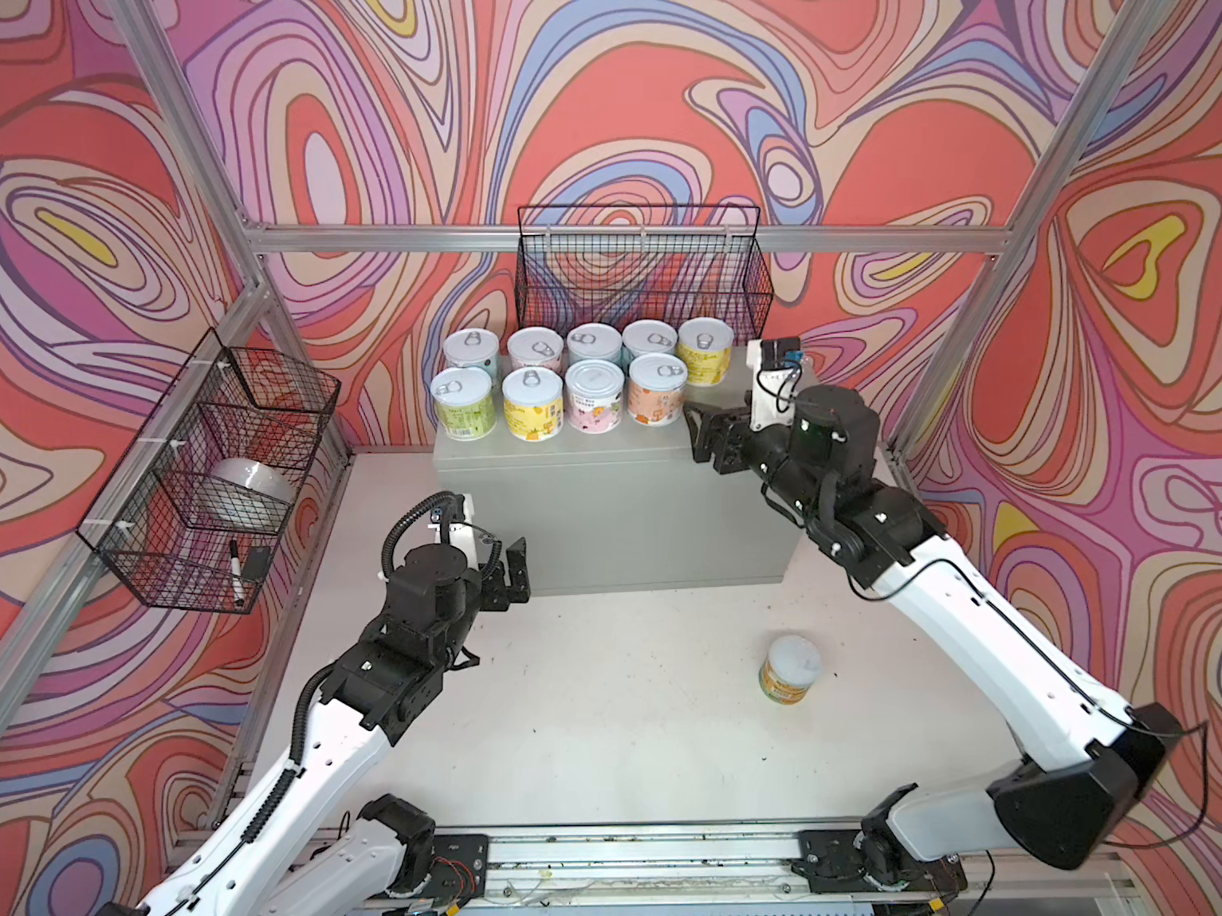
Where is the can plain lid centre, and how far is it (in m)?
(595, 385), 0.737 m
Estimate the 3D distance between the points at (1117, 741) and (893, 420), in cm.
94.4
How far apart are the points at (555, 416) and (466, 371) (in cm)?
13.1
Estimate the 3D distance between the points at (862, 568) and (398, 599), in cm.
41.4
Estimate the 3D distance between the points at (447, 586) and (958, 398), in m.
1.03
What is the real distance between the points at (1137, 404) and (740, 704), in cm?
64.5
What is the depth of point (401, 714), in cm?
51.2
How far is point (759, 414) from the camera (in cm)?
60.1
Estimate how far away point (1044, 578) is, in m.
0.87
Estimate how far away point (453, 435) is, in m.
0.75
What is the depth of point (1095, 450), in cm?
78.7
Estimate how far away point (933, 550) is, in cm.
48.8
